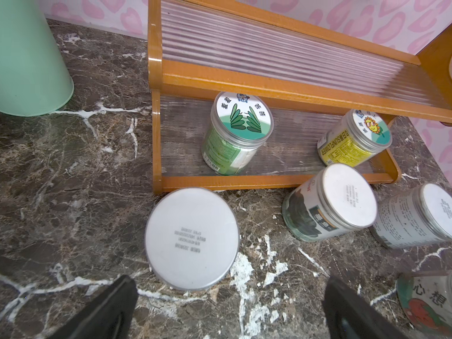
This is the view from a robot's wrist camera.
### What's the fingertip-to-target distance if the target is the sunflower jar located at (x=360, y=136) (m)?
approx 0.324 meters

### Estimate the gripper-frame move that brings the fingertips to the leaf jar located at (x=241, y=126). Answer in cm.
It's 1.6 centimeters to the right, 2.8 centimeters up and 17.6 centimeters forward.

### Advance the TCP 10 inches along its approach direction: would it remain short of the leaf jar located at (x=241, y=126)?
no

